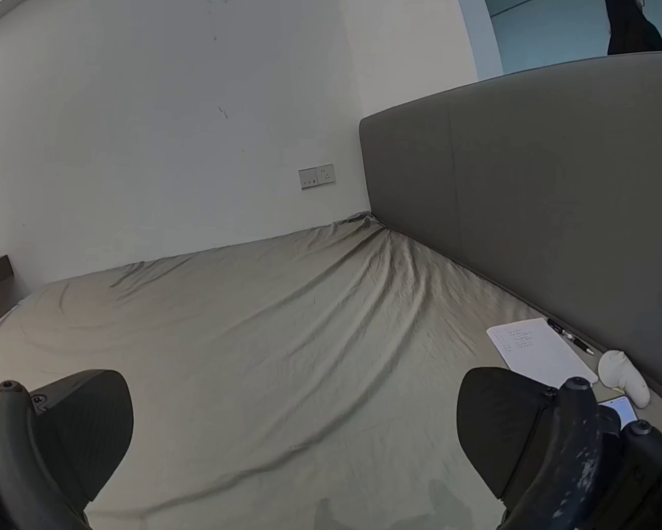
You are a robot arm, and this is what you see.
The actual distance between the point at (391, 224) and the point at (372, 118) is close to 47.0 centimetres.
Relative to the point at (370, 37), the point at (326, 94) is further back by 27.2 centimetres.
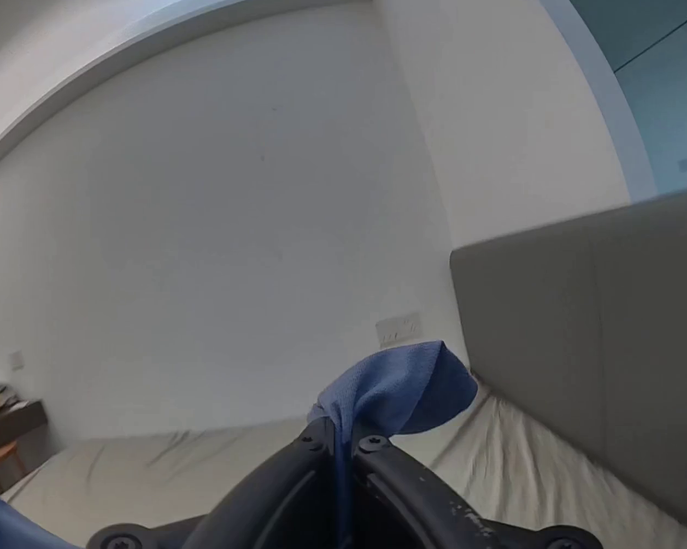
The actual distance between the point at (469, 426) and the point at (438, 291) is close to 55.0 centimetres.
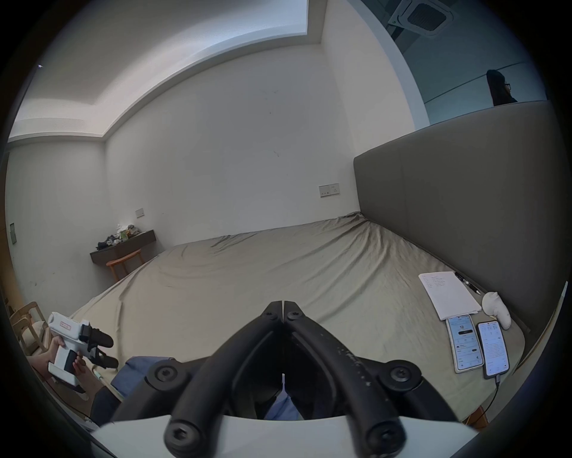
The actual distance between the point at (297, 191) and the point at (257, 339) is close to 143.2 centimetres.
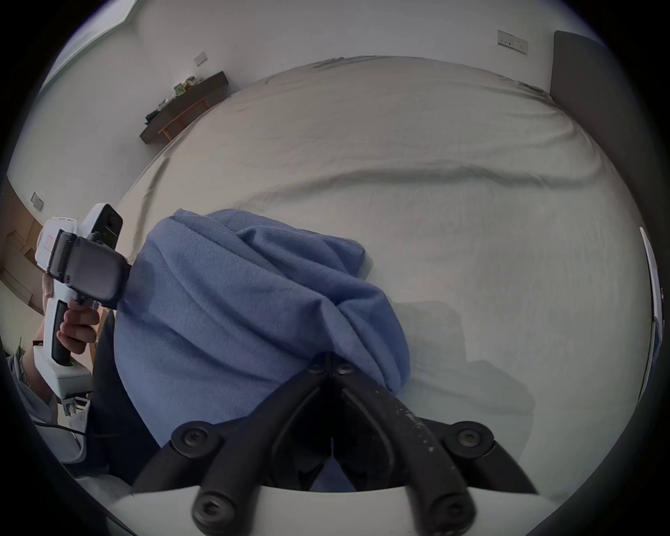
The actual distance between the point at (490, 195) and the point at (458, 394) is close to 16.3 centimetres.
